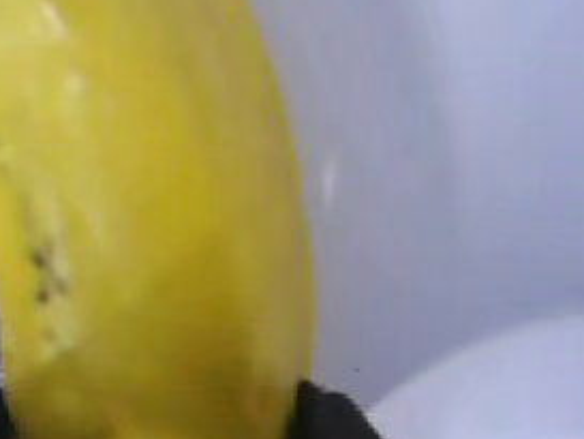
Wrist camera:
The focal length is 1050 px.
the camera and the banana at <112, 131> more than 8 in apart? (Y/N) N
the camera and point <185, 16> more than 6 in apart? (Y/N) N
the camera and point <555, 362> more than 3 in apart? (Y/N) Y
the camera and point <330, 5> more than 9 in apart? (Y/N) N
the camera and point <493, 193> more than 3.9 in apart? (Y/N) Y
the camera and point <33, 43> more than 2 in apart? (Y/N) Y
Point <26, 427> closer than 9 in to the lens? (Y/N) Y
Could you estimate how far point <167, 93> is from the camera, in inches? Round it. 4
